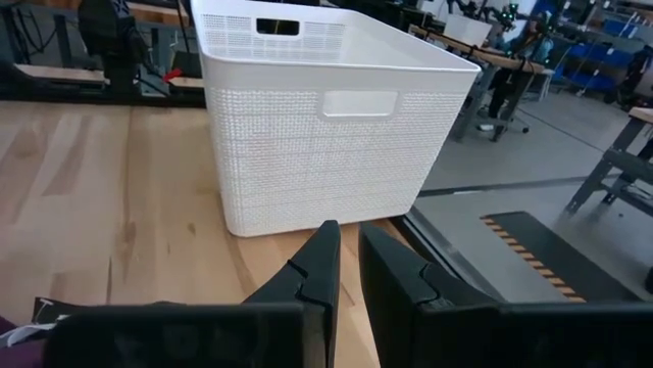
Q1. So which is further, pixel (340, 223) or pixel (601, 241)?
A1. pixel (601, 241)

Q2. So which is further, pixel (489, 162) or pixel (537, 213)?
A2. pixel (489, 162)

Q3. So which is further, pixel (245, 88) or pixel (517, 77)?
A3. pixel (517, 77)

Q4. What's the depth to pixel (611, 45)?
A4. ~512 cm

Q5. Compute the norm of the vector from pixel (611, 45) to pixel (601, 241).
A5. ~462 cm

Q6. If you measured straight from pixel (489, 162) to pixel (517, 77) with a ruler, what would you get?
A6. ~92 cm

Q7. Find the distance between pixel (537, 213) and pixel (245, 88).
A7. ~269 cm

